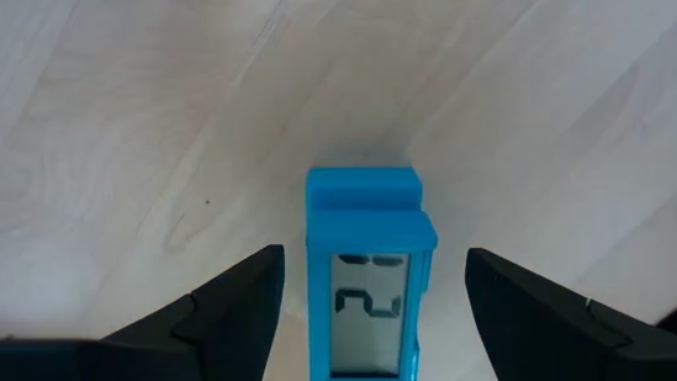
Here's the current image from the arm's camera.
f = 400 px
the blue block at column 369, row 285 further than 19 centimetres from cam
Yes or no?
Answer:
no
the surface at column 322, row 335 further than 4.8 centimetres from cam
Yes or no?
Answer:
yes
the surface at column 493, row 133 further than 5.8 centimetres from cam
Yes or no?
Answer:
yes
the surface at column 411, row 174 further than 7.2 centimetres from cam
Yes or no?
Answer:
yes
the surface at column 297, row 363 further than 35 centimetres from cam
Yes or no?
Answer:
no
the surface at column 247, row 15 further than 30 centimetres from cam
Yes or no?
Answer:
no
